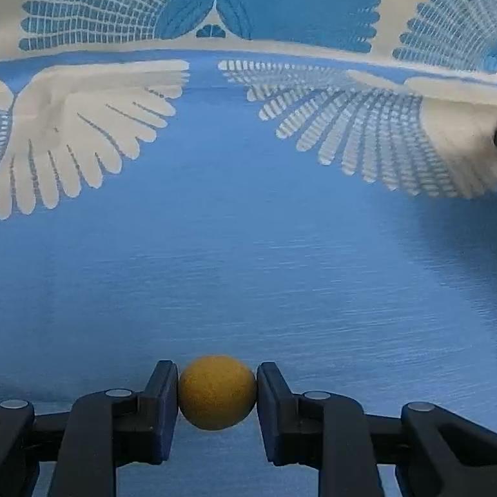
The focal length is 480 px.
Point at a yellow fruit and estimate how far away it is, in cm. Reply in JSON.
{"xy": [217, 392], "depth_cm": 12.7}
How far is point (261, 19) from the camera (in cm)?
32.6
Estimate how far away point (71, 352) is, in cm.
22.4
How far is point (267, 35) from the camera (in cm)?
33.7
